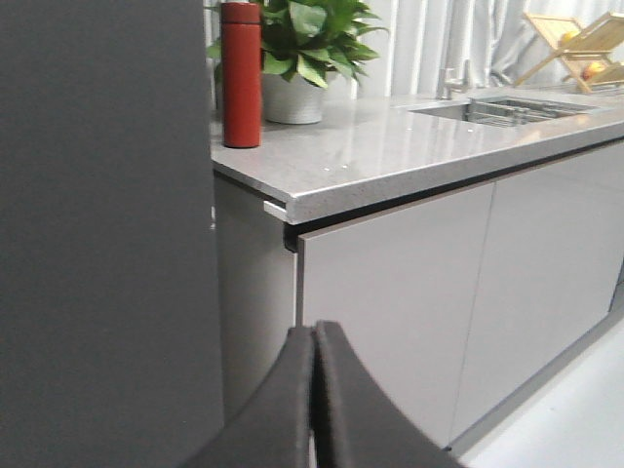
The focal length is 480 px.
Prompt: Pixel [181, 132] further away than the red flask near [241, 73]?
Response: no

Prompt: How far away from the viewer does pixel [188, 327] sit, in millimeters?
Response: 556 millimeters

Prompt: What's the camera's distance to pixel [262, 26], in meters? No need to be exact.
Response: 1.01 meters

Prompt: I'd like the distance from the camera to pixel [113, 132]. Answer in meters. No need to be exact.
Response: 0.44 meters

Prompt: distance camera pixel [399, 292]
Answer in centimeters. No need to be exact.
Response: 88 centimeters

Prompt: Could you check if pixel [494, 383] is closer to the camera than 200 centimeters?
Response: yes

